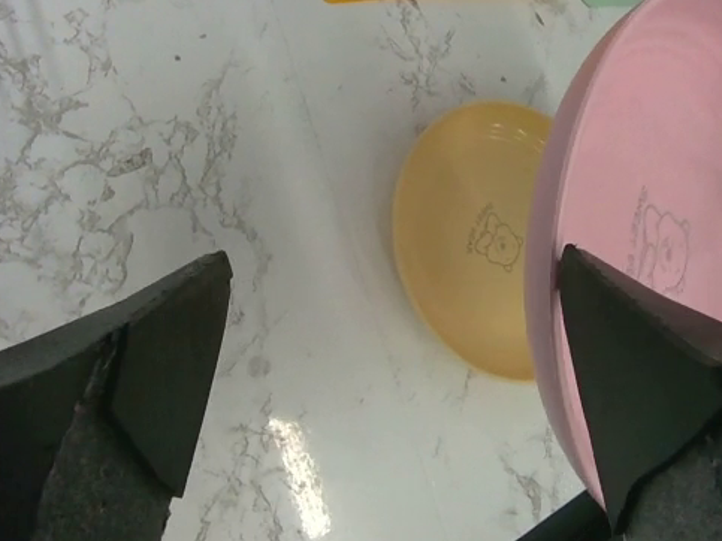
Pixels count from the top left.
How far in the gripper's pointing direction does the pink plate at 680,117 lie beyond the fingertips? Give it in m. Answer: 0.090
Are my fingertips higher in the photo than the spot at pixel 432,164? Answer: no
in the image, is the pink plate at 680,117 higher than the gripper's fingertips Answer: yes
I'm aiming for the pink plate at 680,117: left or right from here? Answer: right
